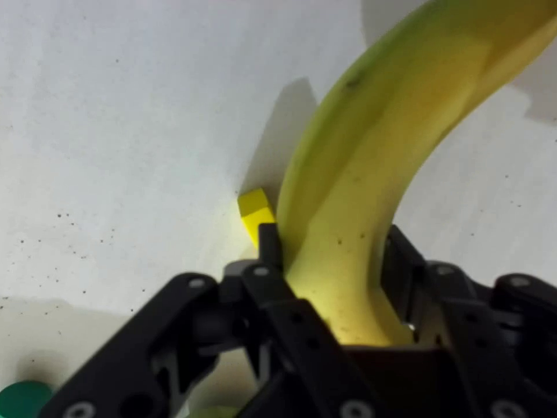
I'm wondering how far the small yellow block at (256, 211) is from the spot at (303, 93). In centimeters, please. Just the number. 6.2
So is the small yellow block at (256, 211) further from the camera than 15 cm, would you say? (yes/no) yes
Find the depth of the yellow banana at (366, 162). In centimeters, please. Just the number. 13.9
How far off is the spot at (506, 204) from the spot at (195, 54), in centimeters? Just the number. 18.9
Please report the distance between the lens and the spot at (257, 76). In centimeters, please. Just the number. 20.3
